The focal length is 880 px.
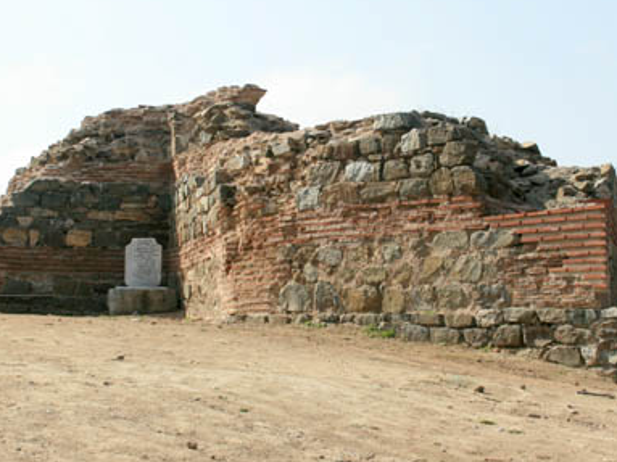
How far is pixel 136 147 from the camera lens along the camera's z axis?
634 inches

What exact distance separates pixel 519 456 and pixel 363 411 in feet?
3.48

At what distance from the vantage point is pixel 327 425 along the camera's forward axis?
5.03 m

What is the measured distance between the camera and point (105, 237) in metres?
15.5

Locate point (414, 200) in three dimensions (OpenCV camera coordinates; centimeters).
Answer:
(118, -34, 979)

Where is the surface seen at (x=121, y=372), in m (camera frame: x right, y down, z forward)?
(-1.29, 0.98, 6.13)

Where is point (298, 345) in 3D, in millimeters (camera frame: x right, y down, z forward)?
(-96, 1138, 8848)

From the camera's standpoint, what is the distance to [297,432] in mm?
4811

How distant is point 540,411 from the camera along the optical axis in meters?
6.17

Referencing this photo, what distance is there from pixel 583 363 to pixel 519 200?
2222 millimetres

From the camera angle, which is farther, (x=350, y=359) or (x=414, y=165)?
(x=414, y=165)

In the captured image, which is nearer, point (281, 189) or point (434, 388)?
point (434, 388)

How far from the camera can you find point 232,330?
999 cm

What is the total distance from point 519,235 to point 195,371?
3.97 meters

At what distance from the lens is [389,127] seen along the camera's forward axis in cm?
1013

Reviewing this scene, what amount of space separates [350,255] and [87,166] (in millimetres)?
7394

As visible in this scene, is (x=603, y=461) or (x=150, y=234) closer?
(x=603, y=461)

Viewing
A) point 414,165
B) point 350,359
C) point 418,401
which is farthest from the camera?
point 414,165

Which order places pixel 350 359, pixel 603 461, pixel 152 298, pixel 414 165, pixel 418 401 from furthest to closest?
pixel 152 298 > pixel 414 165 > pixel 350 359 > pixel 418 401 > pixel 603 461

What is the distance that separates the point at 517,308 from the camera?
8.82 metres

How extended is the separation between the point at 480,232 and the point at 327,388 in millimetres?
3665

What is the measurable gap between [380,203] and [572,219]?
90.6 inches

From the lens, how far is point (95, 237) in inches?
606
